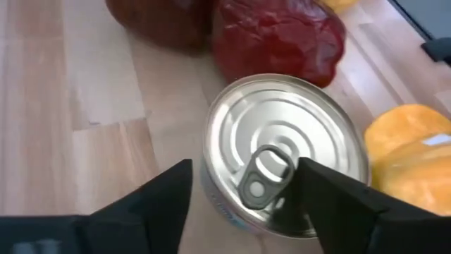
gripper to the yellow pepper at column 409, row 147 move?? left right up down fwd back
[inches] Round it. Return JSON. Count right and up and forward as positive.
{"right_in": 3, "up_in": 0, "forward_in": 1}
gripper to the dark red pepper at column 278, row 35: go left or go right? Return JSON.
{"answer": "right"}
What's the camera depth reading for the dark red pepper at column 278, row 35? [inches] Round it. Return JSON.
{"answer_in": 5}
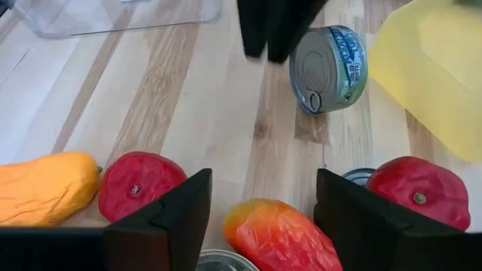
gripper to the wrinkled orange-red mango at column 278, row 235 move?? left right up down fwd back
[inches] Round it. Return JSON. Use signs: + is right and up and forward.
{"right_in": 1, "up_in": -3, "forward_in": 2}
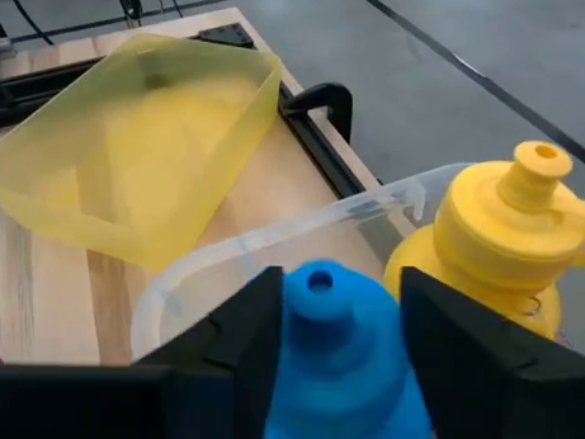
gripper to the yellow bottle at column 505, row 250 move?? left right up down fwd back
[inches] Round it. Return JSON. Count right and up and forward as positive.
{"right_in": 2, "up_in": 0, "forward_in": 1}
